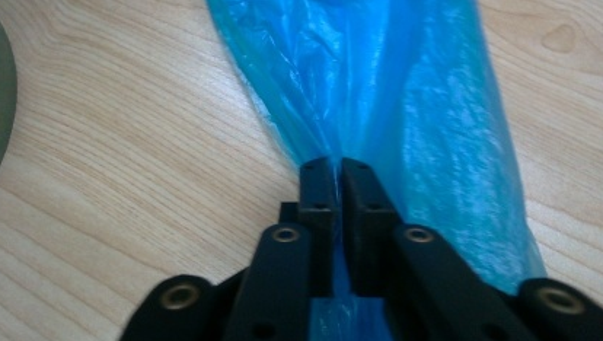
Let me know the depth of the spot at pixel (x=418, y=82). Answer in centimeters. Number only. 10.1
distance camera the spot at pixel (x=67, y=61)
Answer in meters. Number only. 0.128
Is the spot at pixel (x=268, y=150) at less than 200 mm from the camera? Yes
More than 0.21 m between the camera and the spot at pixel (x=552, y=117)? No
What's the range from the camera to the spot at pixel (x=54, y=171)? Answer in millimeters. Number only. 117
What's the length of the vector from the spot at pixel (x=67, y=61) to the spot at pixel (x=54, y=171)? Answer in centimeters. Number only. 4.6
